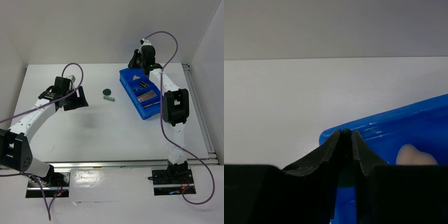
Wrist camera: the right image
(1) L/R offset to the sponge seen at [412, 155] from the tips? Use cm.
Solution: Right 8.3cm
(2) How much further along its pointing direction must the tool tip go to reach the level of the sponge seen at [412, 155]? Use cm.
Solution: About 2.8cm
